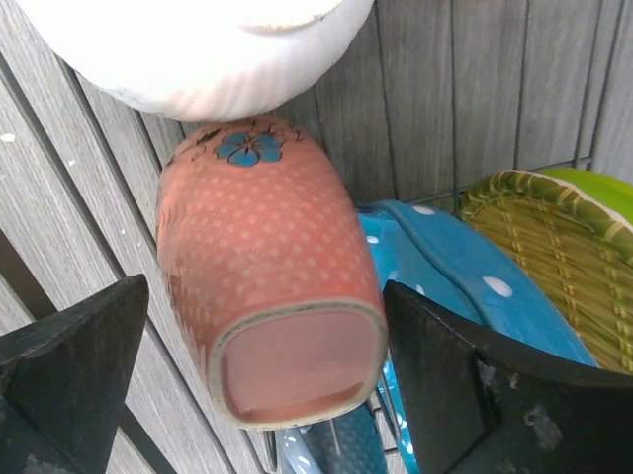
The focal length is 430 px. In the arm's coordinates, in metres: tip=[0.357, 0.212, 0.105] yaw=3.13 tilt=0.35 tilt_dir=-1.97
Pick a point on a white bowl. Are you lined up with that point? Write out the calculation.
White bowl: at (210, 59)
Where the gripper would land: (260, 286)
Error right in the picture: about -0.013 m
Error up in the picture: about 0.074 m
Picture right, in the arm's axes = (cos(yaw), sin(yaw)) = (cos(3.13), sin(3.13)) = (-1.000, 0.012)
Picture up, in the arm's axes = (-sin(yaw), cos(yaw)) = (-0.012, -1.000)
Move = error right * picture right + error up * picture up = -0.013 * (-1.000, 0.012) + 0.074 * (-0.012, -1.000) = (0.012, -0.074) m
Target = tip + move = (0.357, 0.212) + (0.012, -0.074) = (0.369, 0.138) m
Distance to move = sqrt(0.012^2 + (-0.074)^2) = 0.075 m
Lined up (within 0.02 m)? 0.075 >= 0.02, so no
